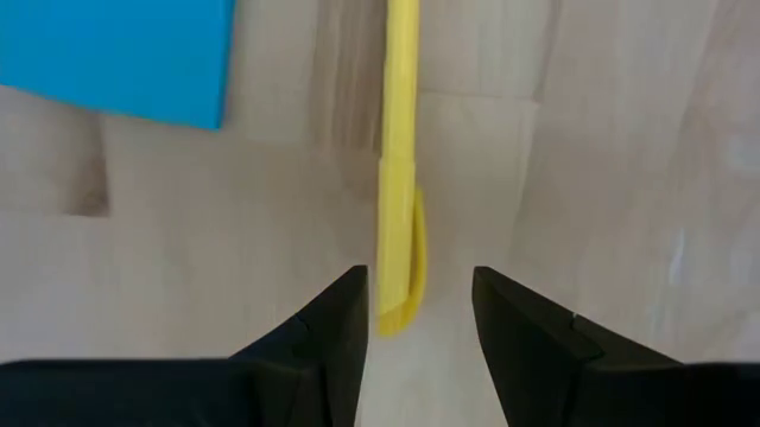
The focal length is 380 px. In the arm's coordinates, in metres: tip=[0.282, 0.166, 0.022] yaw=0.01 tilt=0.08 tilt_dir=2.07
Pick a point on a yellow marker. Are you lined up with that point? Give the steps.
Yellow marker: pixel (401, 250)
Going straight down, the gripper lands at: (416, 261)
Offset right in the picture ≈ -0.005 m
Offset up in the picture ≈ 0.004 m
Picture right, in the arm's axes = (cos(yaw), sin(yaw)) = (cos(0.01), sin(0.01)) = (1.000, 0.010)
Picture up, in the arm's axes = (-sin(yaw), cos(yaw)) = (-0.010, 1.000)
Move = offset right · picture right + offset up · picture up = -0.005 · (1.000, 0.010) + 0.004 · (-0.010, 1.000) = (-0.005, 0.004) m
Target = tip + move = (0.282, 0.166) + (-0.005, 0.004) = (0.277, 0.170) m
Length of the move = √((-0.005)² + 0.004²) = 0.006 m
Lined up (within 0.02 m)? 0.006 < 0.02, so yes
